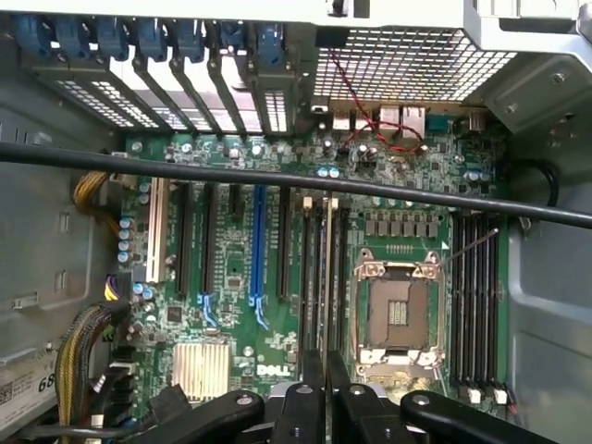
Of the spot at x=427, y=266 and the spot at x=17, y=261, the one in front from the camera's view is the spot at x=17, y=261.
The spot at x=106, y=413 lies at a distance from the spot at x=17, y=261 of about 5.5 in.
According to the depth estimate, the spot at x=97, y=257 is 11.0 in from the camera.
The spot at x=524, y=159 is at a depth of 10.9 in.
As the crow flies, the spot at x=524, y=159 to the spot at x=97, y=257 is 13.3 in.
